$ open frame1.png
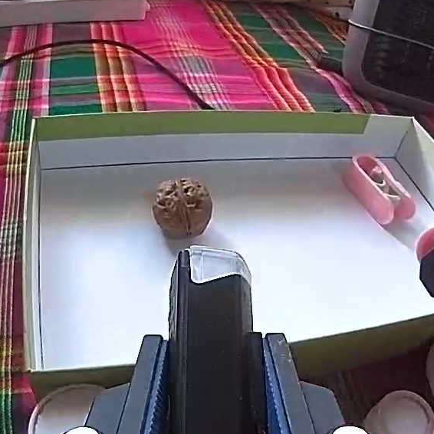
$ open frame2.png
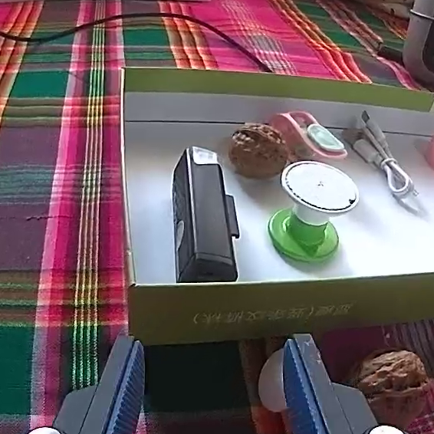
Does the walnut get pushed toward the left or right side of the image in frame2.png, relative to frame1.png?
right
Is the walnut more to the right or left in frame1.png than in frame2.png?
left
